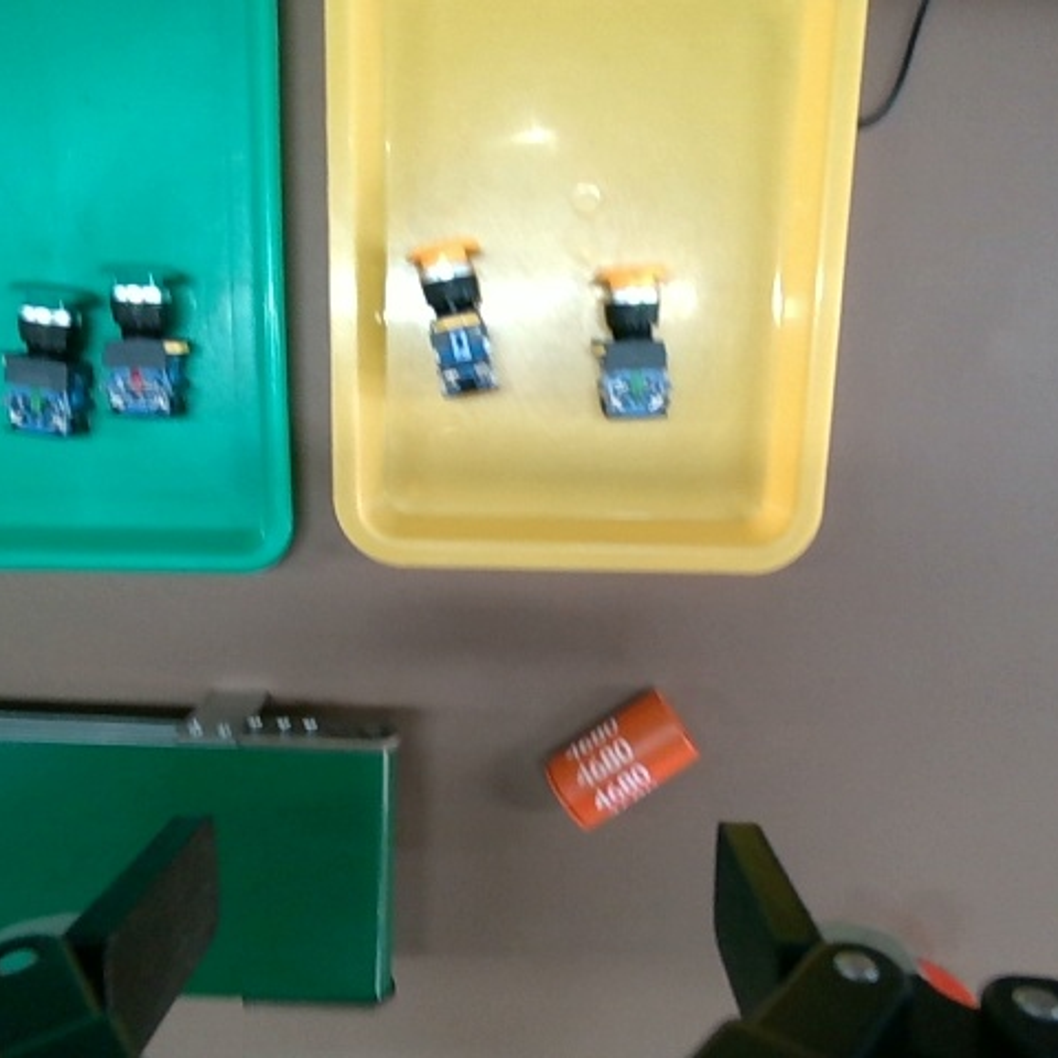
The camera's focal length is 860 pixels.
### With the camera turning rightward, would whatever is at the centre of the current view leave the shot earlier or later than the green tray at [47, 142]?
later

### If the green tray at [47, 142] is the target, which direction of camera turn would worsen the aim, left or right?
right

